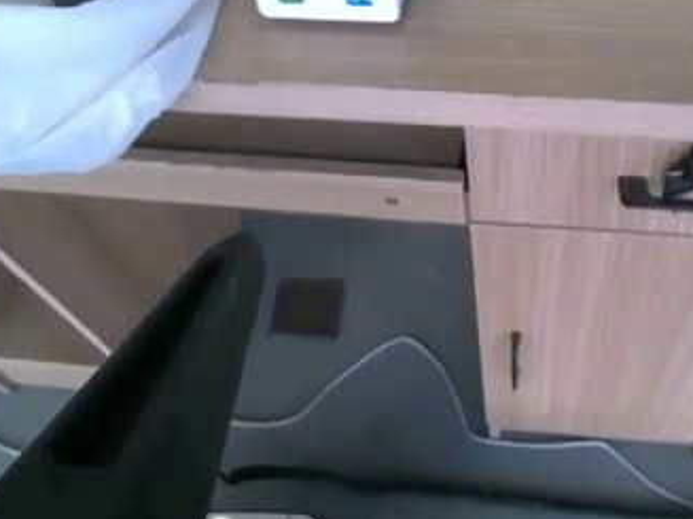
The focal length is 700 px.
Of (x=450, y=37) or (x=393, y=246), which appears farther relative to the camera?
(x=393, y=246)

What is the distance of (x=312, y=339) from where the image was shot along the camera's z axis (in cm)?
116.3

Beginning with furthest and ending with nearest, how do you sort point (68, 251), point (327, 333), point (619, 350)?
point (327, 333), point (68, 251), point (619, 350)

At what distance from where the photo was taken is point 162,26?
1.458ft

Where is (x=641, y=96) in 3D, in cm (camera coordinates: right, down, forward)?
(17.4, -9.7, 39.1)

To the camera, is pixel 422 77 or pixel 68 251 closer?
pixel 422 77

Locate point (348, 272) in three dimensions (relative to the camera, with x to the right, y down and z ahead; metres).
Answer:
(0.007, 0.023, 1.217)

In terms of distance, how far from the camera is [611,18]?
0.44 m

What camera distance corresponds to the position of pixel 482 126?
17.00 inches

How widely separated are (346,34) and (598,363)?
430 mm

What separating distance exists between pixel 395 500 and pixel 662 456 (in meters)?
0.40

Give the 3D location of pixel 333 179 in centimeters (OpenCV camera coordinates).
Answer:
(-0.8, -6.0, 53.4)

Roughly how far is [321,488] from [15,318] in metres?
0.54

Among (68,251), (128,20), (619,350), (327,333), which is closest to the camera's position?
(128,20)

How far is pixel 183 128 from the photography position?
1.906 ft

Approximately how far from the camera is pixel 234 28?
0.49 metres

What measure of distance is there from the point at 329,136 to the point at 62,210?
18.20 inches

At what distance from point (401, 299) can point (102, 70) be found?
789 mm

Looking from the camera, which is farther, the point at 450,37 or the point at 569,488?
the point at 569,488

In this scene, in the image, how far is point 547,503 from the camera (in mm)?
944

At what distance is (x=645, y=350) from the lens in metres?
0.65

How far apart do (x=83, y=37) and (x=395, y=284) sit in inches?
32.22

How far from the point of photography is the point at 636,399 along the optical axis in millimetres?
752
